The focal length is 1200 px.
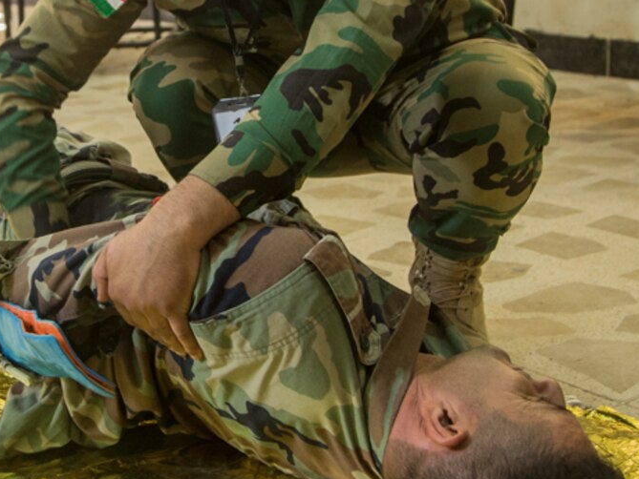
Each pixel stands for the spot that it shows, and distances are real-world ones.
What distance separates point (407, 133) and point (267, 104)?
1.20 ft

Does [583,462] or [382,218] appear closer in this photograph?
[583,462]

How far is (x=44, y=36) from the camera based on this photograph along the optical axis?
5.00ft

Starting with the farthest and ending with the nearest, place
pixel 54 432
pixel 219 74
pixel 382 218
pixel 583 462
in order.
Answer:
pixel 382 218, pixel 219 74, pixel 54 432, pixel 583 462

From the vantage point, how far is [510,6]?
10.6 ft

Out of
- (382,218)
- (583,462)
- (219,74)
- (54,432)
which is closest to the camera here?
(583,462)

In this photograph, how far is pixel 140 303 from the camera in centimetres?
117

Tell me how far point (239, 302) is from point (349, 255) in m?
0.12

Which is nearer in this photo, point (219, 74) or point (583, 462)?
point (583, 462)

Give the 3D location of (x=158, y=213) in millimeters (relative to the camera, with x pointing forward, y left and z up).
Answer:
(1206, 164, 27)

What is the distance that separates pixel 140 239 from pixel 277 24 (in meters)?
0.56

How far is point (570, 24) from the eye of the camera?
13.6 feet

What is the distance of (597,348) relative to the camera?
1.81m

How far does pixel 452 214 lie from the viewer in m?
1.61

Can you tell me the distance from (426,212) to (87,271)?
55 cm

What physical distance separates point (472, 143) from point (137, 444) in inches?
22.3

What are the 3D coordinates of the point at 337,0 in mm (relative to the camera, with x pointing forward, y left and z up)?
(1317, -20, 265)

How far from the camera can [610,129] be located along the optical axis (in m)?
3.30

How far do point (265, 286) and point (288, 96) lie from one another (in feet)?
0.67

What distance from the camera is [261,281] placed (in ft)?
3.91

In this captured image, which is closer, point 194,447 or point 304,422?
point 304,422

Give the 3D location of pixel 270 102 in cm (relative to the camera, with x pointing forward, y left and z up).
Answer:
(125, 5, 14)

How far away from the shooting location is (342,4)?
131cm
